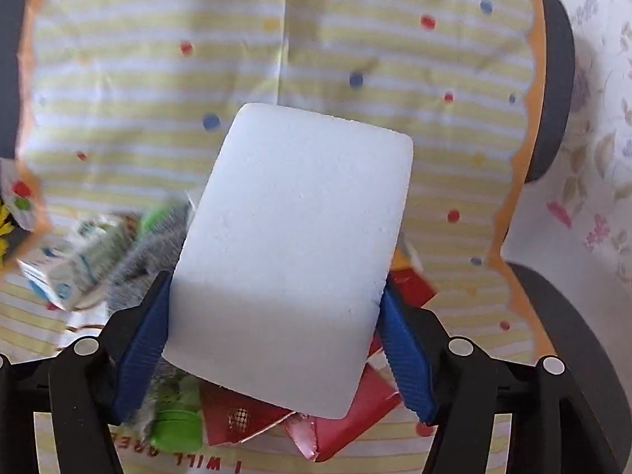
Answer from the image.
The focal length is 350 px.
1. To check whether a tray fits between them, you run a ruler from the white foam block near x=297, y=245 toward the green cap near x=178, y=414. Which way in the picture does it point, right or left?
left
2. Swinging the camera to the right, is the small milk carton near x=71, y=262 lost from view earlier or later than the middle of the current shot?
earlier
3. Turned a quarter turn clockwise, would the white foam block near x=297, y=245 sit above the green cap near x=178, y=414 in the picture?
no
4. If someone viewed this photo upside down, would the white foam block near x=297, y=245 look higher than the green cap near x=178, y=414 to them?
no
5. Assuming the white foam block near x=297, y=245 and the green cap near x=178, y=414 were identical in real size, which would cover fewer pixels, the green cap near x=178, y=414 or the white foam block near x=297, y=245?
the green cap
